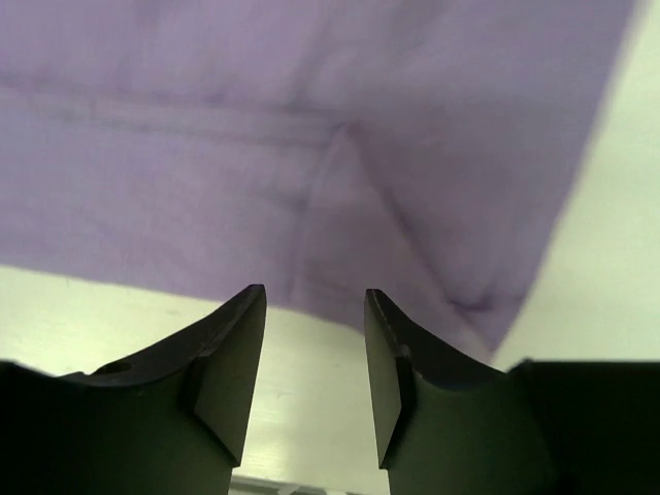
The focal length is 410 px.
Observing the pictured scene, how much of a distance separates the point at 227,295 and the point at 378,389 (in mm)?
133

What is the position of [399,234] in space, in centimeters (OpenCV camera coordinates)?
(3.3, -0.9, 19.5)

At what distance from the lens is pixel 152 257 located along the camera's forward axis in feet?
0.703

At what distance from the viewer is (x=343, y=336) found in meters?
0.232

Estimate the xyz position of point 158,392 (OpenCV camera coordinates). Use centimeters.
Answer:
(-2.6, 2.1, 6.0)

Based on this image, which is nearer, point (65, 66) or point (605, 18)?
point (605, 18)

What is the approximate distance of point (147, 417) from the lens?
0.185ft

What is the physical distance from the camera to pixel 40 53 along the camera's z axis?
16.7 centimetres

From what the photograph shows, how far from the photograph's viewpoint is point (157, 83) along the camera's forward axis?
16.9cm

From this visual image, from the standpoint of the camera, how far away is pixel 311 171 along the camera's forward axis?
18.3 cm

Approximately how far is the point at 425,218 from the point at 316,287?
0.068 meters

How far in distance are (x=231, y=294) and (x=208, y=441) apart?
0.141 m

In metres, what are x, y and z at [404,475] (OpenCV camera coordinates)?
(0.015, 0.044, 0.080)

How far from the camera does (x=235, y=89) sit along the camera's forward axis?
0.168m

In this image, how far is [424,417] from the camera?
6.0 cm

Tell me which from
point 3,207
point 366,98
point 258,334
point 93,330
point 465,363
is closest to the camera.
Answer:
point 465,363

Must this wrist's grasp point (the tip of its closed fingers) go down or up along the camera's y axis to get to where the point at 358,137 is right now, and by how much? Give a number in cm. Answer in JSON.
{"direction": "up", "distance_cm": 6.6}

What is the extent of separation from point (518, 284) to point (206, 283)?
16.3 cm

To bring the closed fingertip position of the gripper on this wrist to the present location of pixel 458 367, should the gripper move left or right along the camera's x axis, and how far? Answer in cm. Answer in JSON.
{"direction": "right", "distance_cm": 3.1}

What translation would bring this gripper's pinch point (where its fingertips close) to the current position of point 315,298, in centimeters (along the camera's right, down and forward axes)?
(-0.2, 0.8, 7.0)

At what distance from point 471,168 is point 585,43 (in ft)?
0.196

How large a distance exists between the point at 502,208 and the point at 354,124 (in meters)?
0.078

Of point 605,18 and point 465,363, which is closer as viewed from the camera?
point 465,363

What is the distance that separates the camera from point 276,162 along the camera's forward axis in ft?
0.597

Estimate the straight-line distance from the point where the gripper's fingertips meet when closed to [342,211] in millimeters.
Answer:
57

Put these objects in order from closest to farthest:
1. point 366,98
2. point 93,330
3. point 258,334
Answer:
point 258,334
point 366,98
point 93,330

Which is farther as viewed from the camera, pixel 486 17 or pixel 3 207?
pixel 3 207
